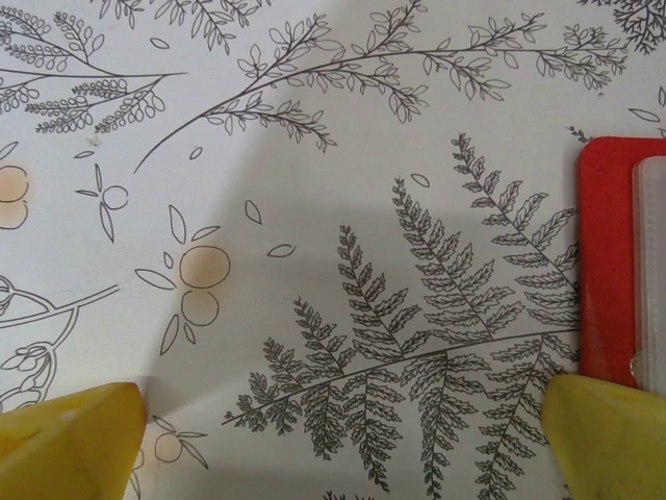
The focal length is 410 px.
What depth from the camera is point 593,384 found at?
0.272ft

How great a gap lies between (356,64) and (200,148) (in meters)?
0.047

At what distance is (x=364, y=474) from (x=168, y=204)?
0.266 ft

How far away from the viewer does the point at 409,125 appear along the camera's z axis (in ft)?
0.341

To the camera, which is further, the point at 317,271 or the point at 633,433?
the point at 317,271

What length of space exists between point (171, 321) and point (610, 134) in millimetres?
120

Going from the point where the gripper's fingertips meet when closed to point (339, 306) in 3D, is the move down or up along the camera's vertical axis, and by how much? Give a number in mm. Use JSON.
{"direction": "up", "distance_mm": 21}

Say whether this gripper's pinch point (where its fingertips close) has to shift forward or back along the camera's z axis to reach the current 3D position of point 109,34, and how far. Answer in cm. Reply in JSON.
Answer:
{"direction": "forward", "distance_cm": 1.7}

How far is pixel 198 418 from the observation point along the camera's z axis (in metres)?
0.096

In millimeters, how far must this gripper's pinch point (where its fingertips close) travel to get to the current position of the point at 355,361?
9

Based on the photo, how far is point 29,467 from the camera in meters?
0.062

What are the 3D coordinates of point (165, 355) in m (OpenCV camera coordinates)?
(-0.042, 0.026, 0.098)

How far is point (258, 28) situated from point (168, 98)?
31 millimetres

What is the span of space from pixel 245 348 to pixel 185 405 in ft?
0.064

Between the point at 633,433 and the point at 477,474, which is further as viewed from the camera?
the point at 477,474

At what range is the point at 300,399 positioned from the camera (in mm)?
96

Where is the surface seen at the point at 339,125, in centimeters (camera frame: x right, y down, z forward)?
(0.1, -3.2, 10.5)

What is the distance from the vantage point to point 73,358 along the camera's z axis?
0.099m

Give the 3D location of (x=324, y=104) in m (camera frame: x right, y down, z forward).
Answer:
(-0.003, -0.038, 0.106)

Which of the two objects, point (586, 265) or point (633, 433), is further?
point (586, 265)

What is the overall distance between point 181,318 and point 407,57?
0.291 ft

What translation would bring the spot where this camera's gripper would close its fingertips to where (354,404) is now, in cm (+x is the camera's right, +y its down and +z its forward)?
(0.2, 0.2, 0.1)

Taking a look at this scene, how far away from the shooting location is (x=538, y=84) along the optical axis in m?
0.104

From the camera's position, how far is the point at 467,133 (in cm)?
10.3

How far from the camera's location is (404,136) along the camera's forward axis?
10.4cm
